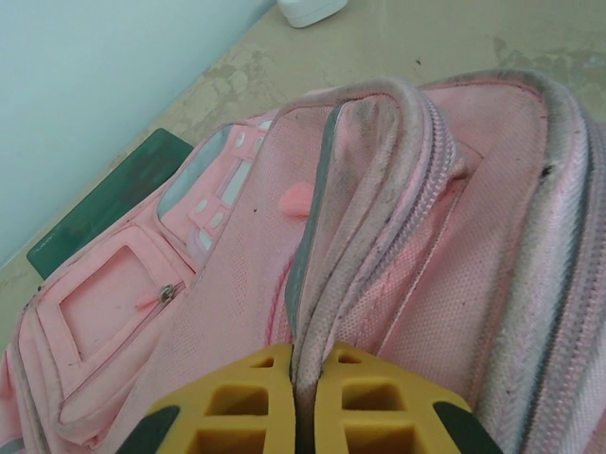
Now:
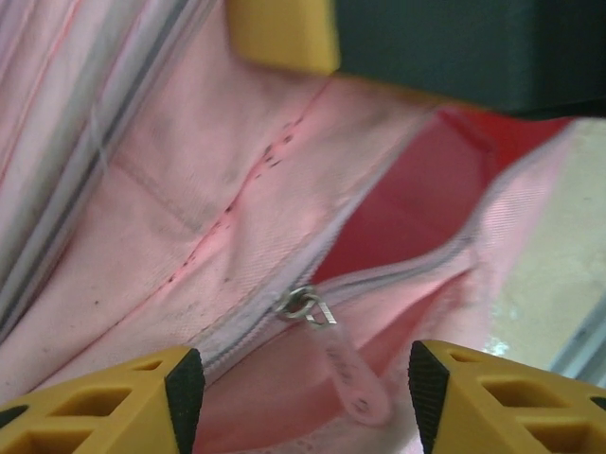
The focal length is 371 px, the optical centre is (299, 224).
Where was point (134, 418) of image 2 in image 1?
on the gripper
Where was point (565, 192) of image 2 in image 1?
out of view
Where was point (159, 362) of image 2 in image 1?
on the gripper
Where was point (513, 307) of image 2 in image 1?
out of view
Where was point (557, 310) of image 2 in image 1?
out of view
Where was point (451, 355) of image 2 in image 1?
on the gripper
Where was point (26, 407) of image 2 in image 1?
on the gripper
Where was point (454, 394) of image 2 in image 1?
on the gripper
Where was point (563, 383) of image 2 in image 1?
on the gripper
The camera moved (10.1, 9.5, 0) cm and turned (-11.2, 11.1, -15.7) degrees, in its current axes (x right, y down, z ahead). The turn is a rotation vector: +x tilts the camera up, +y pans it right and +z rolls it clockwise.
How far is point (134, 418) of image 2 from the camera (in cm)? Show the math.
Match in image 1: it moves with the camera, so can't triangulate
Estimated depth ≈ 6.1 cm
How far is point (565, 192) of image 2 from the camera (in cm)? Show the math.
Match in image 1: out of view, so can't triangulate
Estimated depth ≈ 31.8 cm
